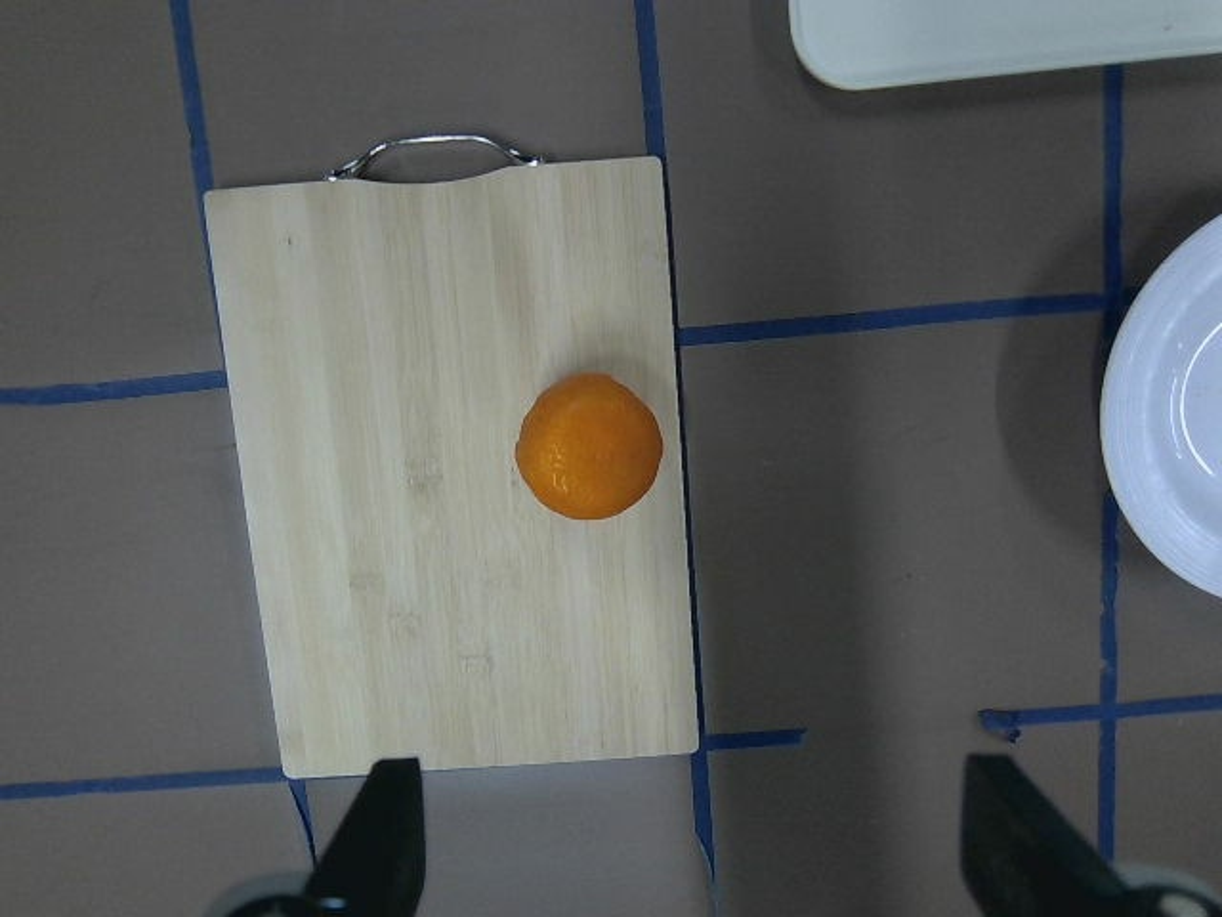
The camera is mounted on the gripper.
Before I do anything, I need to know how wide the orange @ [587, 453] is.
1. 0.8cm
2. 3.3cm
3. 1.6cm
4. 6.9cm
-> 4.
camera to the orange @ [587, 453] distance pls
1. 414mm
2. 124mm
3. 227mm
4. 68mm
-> 1.
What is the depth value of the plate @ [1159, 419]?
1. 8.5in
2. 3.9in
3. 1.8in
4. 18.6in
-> 4.
